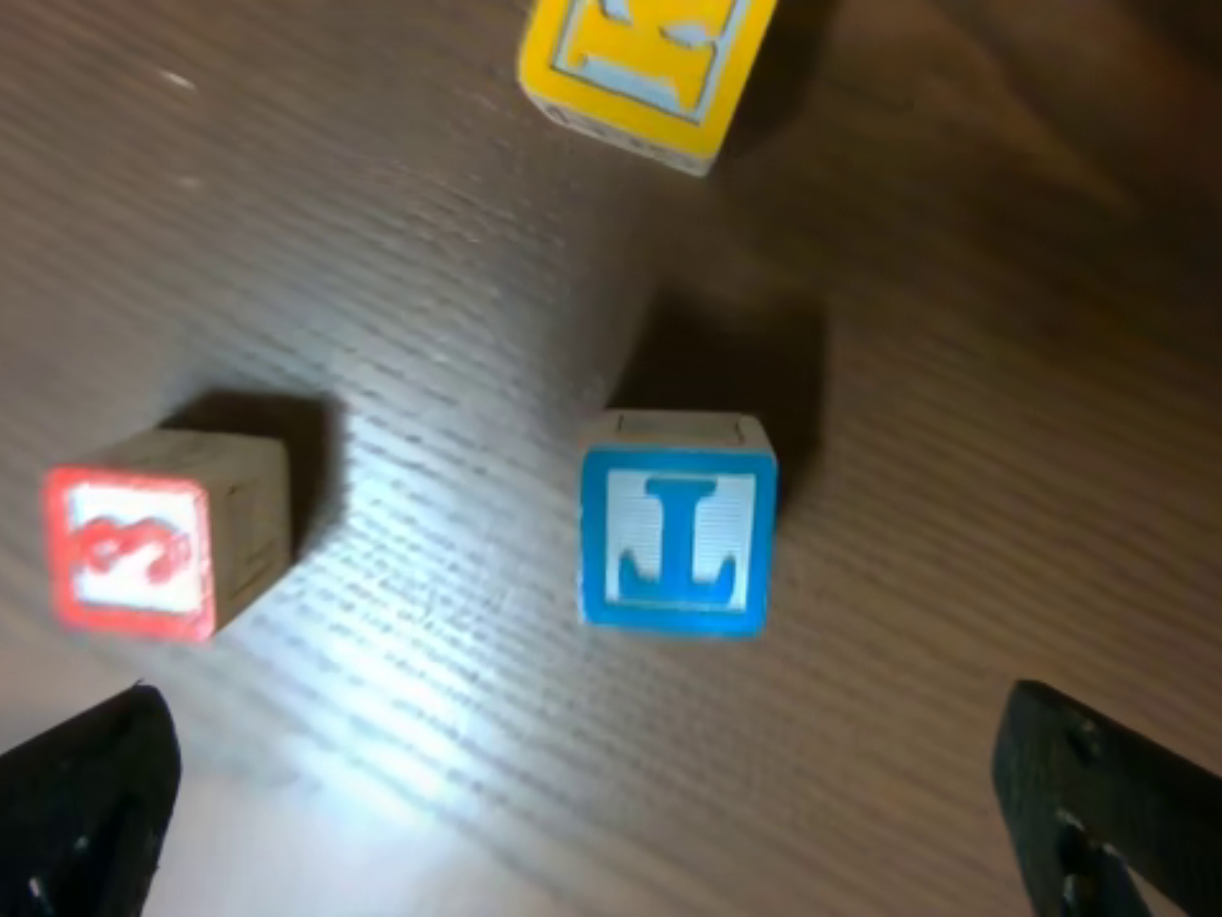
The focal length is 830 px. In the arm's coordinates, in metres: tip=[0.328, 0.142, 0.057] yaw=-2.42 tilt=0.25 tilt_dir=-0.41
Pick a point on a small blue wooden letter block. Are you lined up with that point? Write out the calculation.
Small blue wooden letter block: pixel (678, 538)
Where the gripper would land: (595, 623)
Offset right in the image ≈ 0.013 m
Offset up in the image ≈ 0.014 m
Image right, in the arm's axes = (cos(yaw), sin(yaw)) = (cos(-2.42), sin(-2.42)) = (-0.751, -0.661)
Image up, in the arm's axes = (-sin(yaw), cos(yaw)) = (0.661, -0.751)
Move = offset right × image right + offset up × image up = 0.013 × (-0.751, -0.661) + 0.014 × (0.661, -0.751) = (-0.001, -0.019) m
New position = tip + move = (0.328, 0.142) + (-0.001, -0.019) = (0.327, 0.123) m
Distance to move = √((-0.001)² + (-0.019)²) = 0.019 m
Lined up (within 0.02 m)? 0.019 < 0.02, so yes
